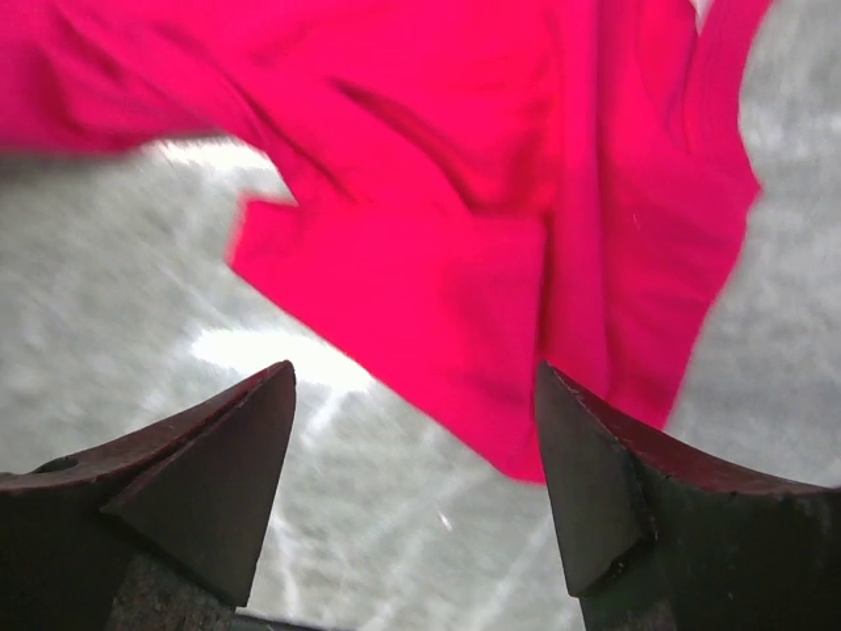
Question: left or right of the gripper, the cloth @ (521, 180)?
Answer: right

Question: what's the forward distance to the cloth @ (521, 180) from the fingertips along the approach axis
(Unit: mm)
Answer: 114 mm

